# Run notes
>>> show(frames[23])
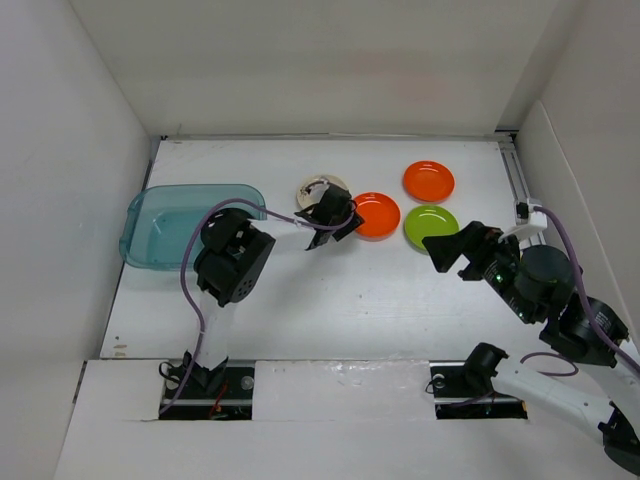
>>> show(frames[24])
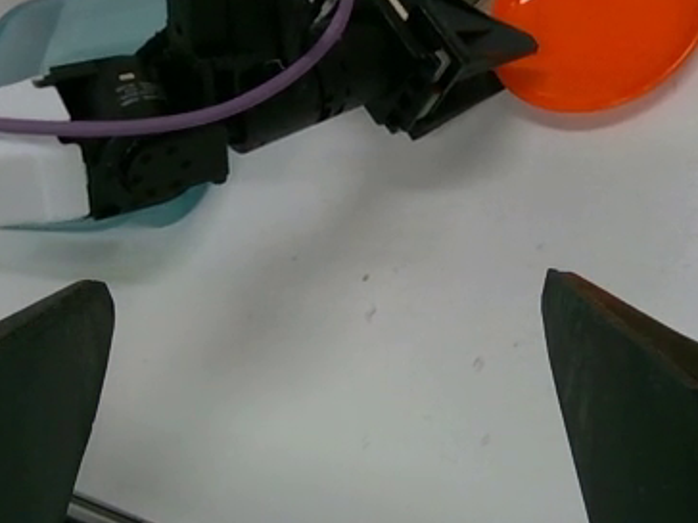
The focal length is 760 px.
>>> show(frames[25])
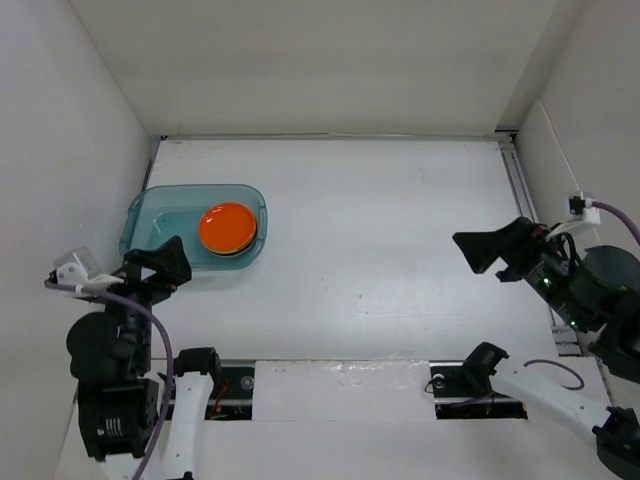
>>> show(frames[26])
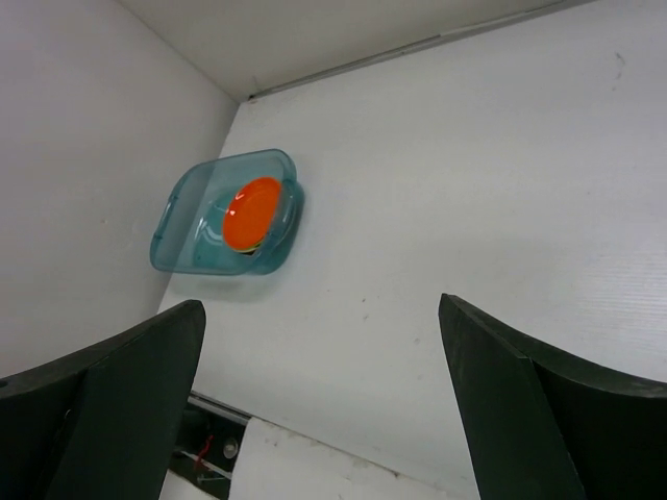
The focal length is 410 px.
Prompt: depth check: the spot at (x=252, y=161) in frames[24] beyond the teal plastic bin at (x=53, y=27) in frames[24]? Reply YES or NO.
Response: NO

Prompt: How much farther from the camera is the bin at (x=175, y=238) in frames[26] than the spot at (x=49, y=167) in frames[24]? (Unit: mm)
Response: 544 mm

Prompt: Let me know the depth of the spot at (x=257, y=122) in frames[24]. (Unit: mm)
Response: approximately 400 mm

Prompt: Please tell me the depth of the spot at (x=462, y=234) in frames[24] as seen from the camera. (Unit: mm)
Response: approximately 511 mm

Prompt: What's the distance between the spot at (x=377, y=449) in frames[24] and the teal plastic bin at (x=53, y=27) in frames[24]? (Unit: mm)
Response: approximately 586 mm

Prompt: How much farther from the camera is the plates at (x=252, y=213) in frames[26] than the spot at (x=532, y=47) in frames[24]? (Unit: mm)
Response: 295 mm

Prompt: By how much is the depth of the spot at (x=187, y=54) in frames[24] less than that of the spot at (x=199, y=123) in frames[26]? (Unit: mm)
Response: 682 mm

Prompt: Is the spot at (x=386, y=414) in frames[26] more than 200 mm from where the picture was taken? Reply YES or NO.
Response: YES

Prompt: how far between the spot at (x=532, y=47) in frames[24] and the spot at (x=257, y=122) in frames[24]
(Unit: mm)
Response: approximately 195 mm

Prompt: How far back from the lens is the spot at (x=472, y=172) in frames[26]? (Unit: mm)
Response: approximately 596 mm

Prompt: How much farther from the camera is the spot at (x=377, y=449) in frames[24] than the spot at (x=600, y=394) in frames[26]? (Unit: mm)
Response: 442 mm

